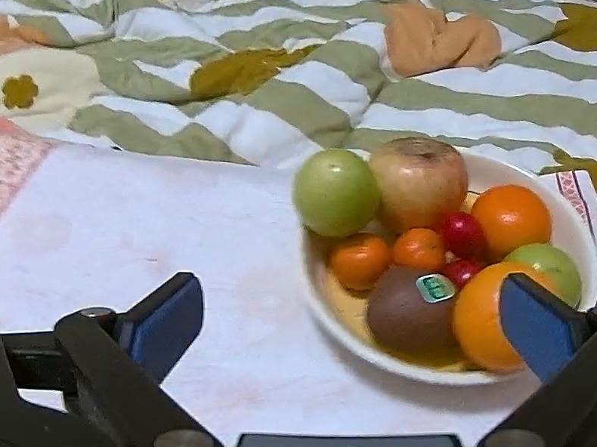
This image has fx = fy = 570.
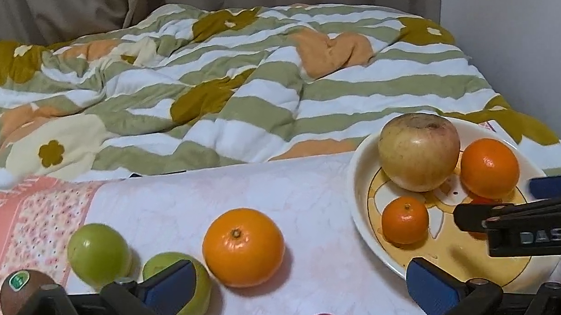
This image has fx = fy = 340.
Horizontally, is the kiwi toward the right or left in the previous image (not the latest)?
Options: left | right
right
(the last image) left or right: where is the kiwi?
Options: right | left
left
